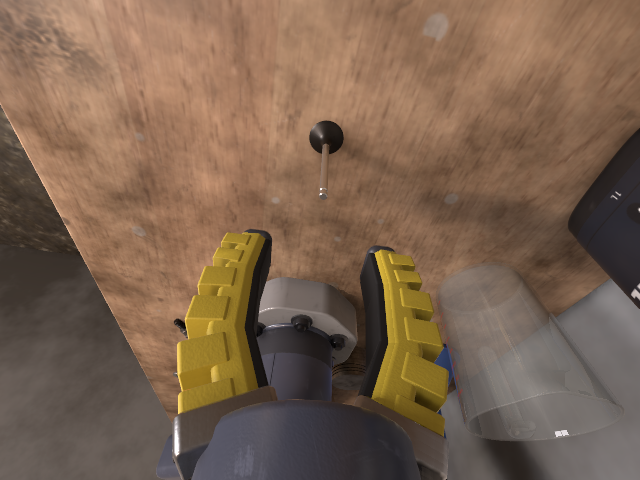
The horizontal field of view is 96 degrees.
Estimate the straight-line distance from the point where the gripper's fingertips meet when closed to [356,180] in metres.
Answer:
0.157

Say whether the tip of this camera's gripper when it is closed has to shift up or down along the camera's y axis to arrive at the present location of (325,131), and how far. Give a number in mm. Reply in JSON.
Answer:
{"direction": "up", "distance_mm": 101}

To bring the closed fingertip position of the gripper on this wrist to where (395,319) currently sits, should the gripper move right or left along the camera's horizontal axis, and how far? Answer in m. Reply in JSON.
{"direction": "right", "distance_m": 0.026}

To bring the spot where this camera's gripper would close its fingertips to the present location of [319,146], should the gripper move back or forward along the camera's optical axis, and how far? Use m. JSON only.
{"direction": "forward", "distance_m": 0.111}

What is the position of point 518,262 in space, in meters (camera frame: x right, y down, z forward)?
(0.223, 0.025, 0.321)

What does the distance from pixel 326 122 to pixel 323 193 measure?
83 millimetres

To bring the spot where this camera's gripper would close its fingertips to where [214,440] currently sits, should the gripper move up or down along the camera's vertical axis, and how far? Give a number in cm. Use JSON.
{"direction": "down", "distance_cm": 2.4}

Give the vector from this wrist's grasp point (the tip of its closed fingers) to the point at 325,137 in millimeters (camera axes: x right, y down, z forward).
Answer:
(6, -96, 102)

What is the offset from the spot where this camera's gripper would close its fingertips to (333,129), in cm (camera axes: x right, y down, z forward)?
(1.2, -10.3, 10.3)

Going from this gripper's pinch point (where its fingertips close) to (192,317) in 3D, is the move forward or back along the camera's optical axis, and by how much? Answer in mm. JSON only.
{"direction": "back", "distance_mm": 39}

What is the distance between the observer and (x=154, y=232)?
312 mm

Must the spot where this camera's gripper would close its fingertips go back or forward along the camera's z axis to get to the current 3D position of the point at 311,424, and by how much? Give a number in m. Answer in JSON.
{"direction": "back", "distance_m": 0.069}

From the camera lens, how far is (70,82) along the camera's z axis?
21.2cm

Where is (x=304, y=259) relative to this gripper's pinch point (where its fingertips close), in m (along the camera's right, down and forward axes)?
(-0.017, 0.007, 0.210)

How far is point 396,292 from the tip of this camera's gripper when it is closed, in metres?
0.034

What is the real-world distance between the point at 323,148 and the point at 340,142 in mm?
25

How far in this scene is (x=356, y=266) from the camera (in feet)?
1.102

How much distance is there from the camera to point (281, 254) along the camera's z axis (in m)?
0.327

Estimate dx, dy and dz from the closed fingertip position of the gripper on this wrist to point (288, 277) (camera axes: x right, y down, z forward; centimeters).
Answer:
(-3.8, 3.0, 23.1)
